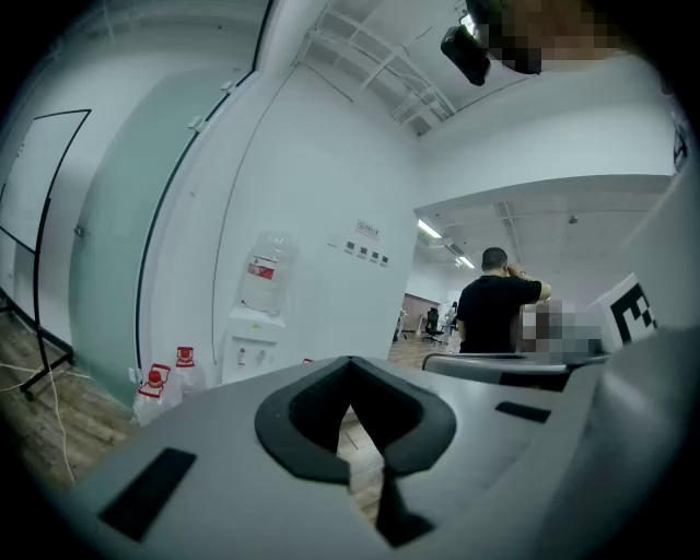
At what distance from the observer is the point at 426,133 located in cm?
167.6

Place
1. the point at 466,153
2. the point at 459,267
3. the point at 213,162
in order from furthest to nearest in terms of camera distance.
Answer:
the point at 459,267
the point at 466,153
the point at 213,162

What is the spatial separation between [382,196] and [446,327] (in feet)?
14.438

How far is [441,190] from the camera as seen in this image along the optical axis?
4.558 feet

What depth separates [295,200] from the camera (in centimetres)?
103.6

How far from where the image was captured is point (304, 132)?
3.295 ft

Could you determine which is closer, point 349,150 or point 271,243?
point 271,243

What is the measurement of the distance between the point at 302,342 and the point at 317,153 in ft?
4.678

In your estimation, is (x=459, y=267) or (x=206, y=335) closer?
(x=206, y=335)

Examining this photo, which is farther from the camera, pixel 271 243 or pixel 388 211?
pixel 388 211

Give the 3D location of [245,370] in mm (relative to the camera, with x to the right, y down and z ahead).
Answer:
(-548, 495, 735)

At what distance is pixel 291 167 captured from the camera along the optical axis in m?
0.995

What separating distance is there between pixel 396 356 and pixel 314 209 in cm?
294.5

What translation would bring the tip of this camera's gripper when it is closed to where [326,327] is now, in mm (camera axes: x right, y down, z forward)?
(-171, 323, 1107)

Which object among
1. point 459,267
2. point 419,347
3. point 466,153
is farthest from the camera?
point 459,267

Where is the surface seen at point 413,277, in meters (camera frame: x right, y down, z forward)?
(1.691, -0.022, 4.060)

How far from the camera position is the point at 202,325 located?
78.6cm

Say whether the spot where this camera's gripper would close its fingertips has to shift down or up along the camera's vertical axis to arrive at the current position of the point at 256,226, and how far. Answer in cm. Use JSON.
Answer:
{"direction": "up", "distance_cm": 37.1}

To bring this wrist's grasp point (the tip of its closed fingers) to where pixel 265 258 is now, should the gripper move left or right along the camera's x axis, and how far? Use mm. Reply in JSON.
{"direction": "left", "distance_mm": 424}

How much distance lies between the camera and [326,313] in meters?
1.210

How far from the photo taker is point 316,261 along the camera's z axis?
3.764 ft

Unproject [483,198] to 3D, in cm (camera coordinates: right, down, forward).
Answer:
(117.4, -68.9, 110.6)

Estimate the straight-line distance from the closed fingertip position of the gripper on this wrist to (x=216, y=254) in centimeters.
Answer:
106.8

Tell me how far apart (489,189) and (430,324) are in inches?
164.16

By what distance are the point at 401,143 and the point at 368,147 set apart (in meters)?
0.582

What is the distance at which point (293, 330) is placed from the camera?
1.088 metres

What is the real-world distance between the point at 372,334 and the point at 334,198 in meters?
1.199
